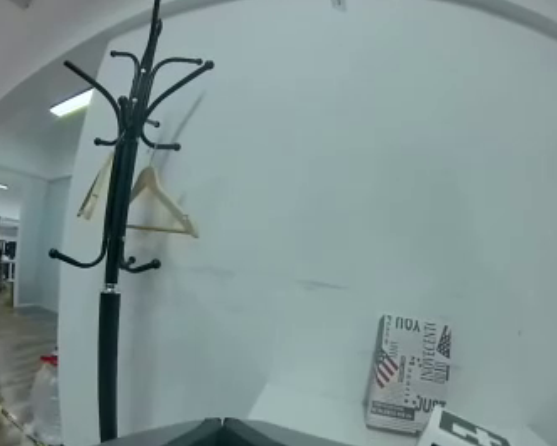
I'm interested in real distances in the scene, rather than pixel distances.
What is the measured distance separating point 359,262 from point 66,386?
1.214 m

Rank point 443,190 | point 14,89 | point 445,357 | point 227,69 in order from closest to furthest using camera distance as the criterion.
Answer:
point 445,357, point 443,190, point 227,69, point 14,89

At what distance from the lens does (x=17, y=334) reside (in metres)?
1.684

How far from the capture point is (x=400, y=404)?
1.449 ft

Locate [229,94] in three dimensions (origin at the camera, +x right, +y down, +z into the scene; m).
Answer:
(-0.143, -0.420, 0.810)

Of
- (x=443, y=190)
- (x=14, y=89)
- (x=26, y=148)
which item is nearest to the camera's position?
(x=443, y=190)

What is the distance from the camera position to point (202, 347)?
25.15 inches

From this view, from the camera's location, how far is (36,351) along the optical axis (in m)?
1.487

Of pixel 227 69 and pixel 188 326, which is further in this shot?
pixel 227 69

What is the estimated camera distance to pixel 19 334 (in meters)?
1.694

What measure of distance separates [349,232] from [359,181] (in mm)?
135

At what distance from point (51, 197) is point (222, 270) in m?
4.819

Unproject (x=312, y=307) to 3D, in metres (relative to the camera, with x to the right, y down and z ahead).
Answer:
(0.092, 0.209, 0.625)

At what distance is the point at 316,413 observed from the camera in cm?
47.2

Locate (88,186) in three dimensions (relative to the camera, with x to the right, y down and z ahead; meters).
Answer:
(-0.720, -0.181, 0.834)

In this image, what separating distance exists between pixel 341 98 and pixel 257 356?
0.760 meters

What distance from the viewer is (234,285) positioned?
0.667 meters

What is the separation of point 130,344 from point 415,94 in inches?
46.04

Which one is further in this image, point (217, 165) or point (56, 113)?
point (56, 113)

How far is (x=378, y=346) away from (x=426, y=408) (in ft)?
0.587

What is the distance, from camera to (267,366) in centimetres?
60.2

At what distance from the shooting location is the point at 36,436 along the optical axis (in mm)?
613

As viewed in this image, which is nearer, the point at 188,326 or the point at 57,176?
the point at 188,326
